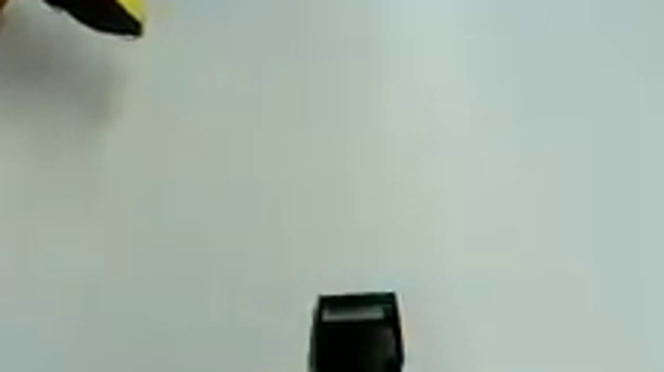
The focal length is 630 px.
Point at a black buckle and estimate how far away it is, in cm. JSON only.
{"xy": [358, 341], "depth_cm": 13.8}
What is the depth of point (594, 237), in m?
0.189
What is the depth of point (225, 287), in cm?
16.9
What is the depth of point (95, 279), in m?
0.168
